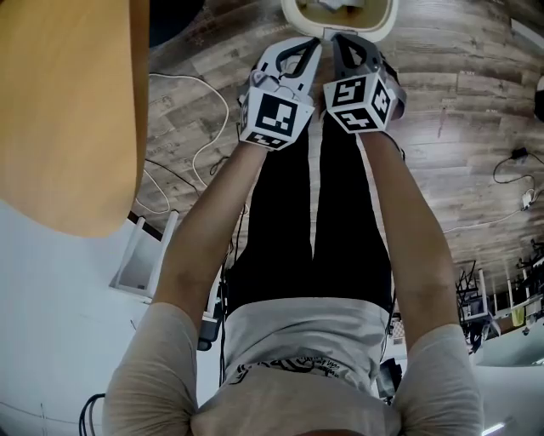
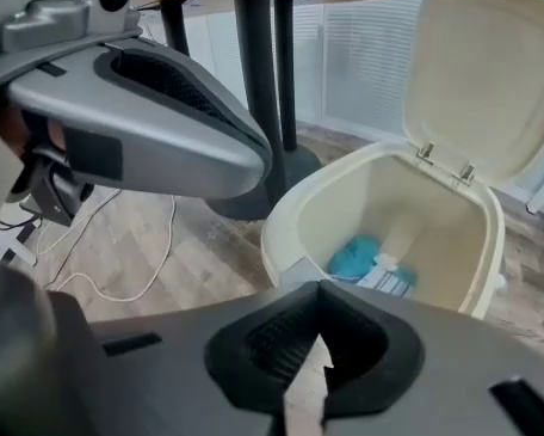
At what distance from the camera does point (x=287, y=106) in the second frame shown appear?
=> 0.755 meters
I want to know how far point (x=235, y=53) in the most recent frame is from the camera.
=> 1.086 meters
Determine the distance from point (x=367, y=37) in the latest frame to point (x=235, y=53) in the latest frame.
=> 1.024 meters
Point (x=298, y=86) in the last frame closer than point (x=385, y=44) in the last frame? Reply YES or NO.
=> NO
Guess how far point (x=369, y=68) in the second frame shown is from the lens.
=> 0.617 meters
